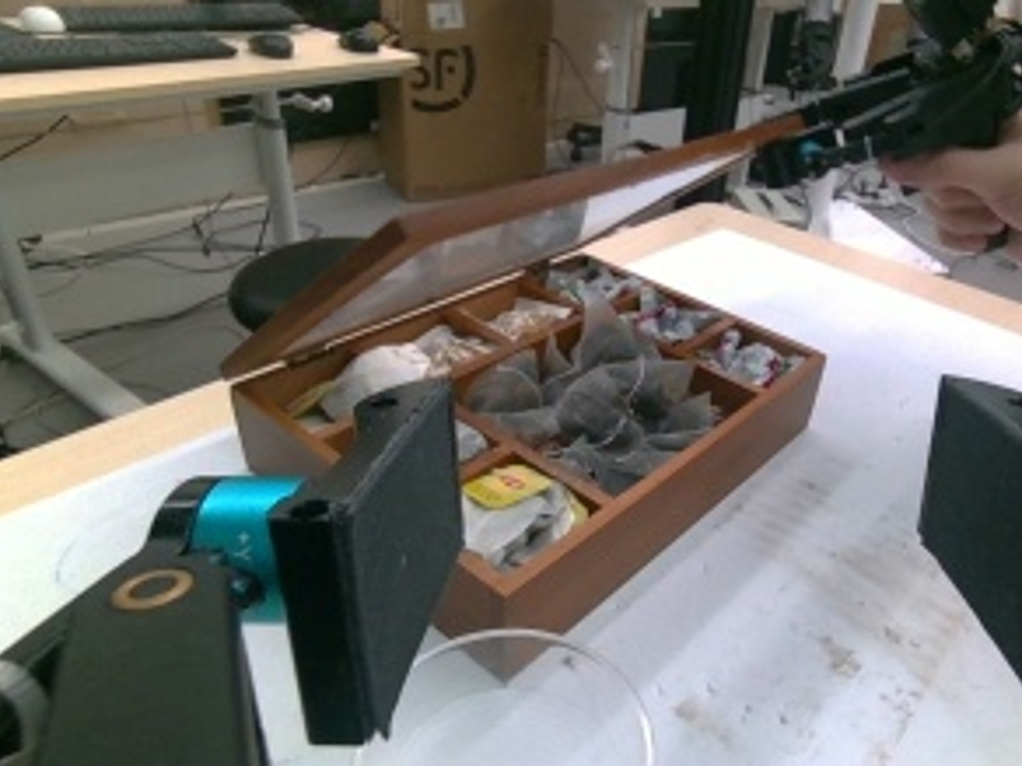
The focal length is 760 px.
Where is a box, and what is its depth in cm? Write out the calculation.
Pixel: (463, 124)
Edge pixels: (383, 99), (544, 99)
Apparent span = 544 − 383 = 161 px
Physical span ≈ 57.0 cm
Distance from the camera = focal length × physical span / apparent span = 760 × 57.0 / 161 = 269.1 cm
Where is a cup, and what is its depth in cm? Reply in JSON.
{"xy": [509, 760], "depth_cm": 27.4}
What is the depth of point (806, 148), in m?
0.377
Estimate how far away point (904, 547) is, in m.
0.389
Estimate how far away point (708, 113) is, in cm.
163.7
